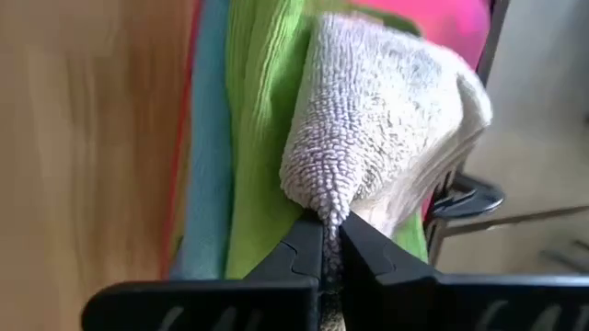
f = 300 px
**Question:** For pixel (537, 228) and pixel (289, 237), whose distance to the camera is larger?
**Answer:** pixel (537, 228)

**Question:** For pixel (571, 196) and pixel (341, 102), whose distance to the camera is larger?
**Answer:** pixel (571, 196)

**Question:** For pixel (63, 163) and pixel (14, 34), whose distance to the camera is larger?
**Answer:** pixel (63, 163)

**Question:** Estimate the camera's range to pixel (509, 175). (in centimetres)
**Answer:** 196.5

**Question:** Let me check the distance from pixel (289, 237) to pixel (509, 175). (in centimetres)
**Answer:** 235.3

**Question:** Let me check the distance from pixel (14, 34) to pixel (537, 228). (in centimetres)
**Answer:** 307.3

